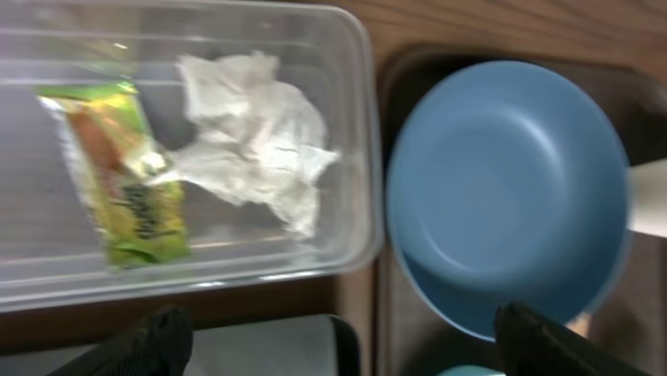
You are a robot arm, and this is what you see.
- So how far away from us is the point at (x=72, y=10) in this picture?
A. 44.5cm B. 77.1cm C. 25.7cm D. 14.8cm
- C. 25.7cm
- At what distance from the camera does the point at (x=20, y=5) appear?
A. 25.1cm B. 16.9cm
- A. 25.1cm
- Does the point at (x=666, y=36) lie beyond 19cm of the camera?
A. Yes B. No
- A. Yes
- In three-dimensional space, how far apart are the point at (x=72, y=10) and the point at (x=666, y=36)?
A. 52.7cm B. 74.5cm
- A. 52.7cm
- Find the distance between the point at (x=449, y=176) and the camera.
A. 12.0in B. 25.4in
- A. 12.0in
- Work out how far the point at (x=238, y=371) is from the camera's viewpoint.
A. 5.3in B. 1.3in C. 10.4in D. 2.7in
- C. 10.4in
